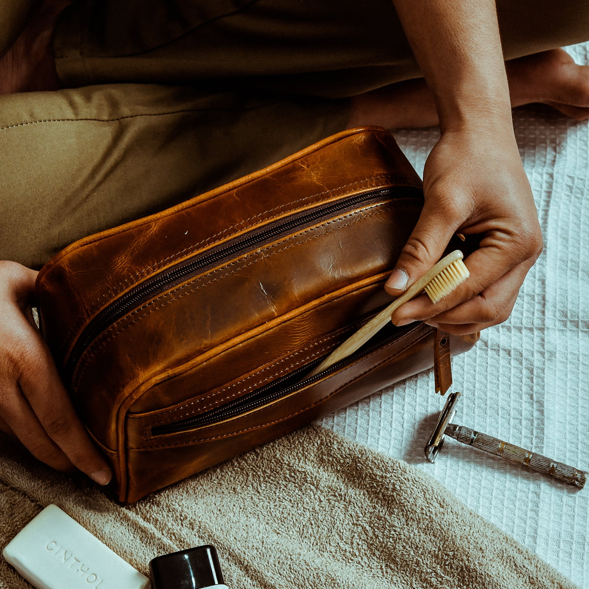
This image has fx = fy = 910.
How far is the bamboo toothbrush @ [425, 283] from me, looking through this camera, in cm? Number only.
48.0
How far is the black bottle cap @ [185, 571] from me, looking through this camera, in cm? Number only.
49.7
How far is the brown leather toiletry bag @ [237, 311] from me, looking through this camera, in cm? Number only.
48.2
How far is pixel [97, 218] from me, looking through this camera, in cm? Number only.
57.2
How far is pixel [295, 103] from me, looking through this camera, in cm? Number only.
63.6
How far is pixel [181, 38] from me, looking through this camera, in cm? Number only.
59.9
